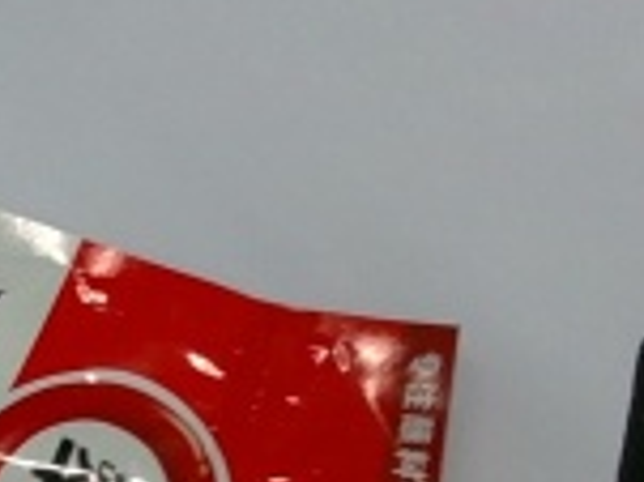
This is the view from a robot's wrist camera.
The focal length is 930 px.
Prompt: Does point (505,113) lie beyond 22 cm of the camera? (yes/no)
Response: Yes.

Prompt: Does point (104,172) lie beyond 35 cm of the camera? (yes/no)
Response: No.

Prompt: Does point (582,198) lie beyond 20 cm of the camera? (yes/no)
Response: Yes.

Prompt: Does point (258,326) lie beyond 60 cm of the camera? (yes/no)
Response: No.

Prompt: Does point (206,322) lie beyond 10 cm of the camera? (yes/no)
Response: Yes.

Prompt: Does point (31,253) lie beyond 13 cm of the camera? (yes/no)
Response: Yes.

